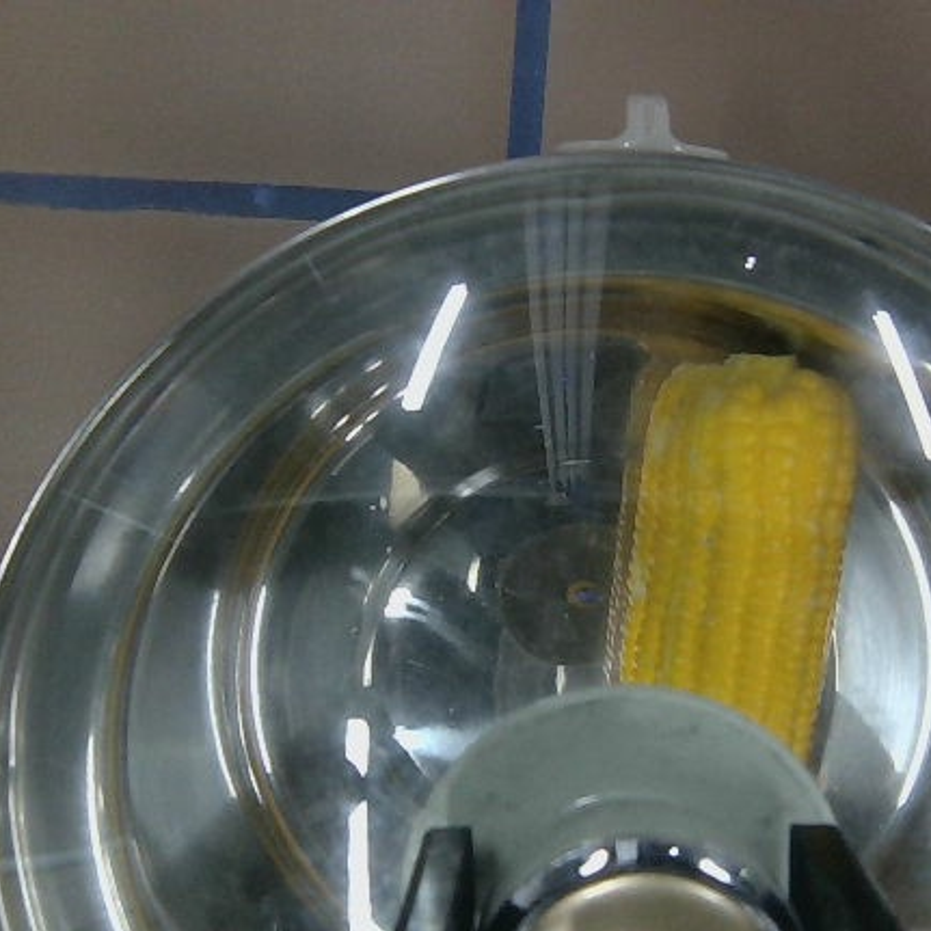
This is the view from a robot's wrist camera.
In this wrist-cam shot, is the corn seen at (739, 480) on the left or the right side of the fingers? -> right
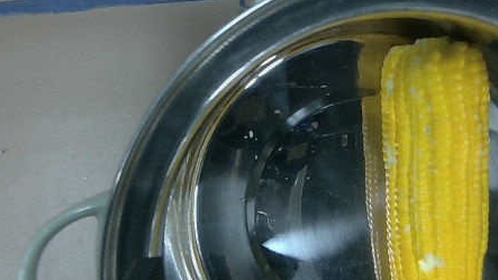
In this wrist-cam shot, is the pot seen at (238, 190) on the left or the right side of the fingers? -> left
